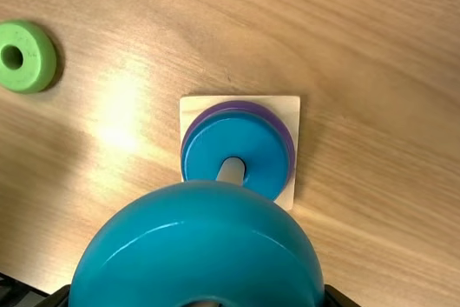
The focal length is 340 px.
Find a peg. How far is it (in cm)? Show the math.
Location: (229, 172)
Edges: (220, 167), (244, 173)
Size in the image = √((244 - 220)² + (173 - 167)²) = 25 px
Physical size ≈ 1.3 cm
Distance = focal length · physical size / size in the image = 340 · 1.3 / 25 = 17.7 cm
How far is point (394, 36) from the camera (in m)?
0.223
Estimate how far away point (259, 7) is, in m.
0.230
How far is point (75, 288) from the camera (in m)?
0.079
